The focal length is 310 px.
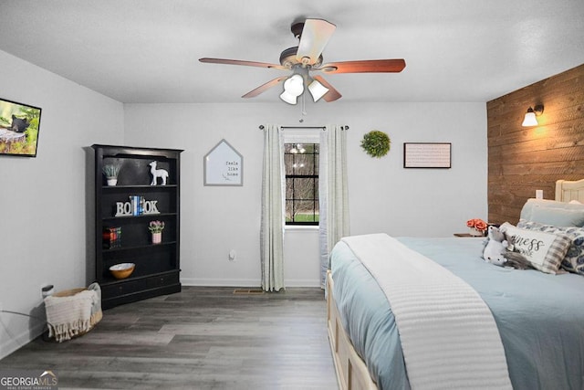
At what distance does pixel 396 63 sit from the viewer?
1.95 metres

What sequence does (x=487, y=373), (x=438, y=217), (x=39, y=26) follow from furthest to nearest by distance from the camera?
(x=438, y=217) > (x=39, y=26) > (x=487, y=373)

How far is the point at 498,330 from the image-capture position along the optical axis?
129cm

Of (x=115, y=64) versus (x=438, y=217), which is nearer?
(x=115, y=64)

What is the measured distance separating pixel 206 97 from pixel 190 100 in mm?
323

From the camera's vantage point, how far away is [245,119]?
4.21 meters

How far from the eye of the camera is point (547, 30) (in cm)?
216

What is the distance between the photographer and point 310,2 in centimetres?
180

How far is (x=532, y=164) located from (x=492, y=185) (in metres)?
0.72

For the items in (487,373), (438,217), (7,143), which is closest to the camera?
(487,373)

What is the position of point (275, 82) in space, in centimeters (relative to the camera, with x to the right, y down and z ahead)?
(-13, -85, 235)

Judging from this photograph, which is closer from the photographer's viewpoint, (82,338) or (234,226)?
(82,338)

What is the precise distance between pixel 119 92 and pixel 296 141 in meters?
2.25

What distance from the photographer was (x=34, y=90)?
9.32 feet

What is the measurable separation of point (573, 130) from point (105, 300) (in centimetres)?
505

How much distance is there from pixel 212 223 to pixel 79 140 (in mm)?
1800

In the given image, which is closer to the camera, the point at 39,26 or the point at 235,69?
the point at 39,26

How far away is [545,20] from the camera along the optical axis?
2027 millimetres

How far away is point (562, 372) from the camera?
126 cm

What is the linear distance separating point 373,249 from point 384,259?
0.29m

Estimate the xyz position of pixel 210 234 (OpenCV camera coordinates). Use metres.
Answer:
(-1.12, 0.54, 4.26)

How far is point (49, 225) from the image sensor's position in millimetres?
3043

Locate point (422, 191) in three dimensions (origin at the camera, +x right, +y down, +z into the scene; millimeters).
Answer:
(1766, -49, 4188)
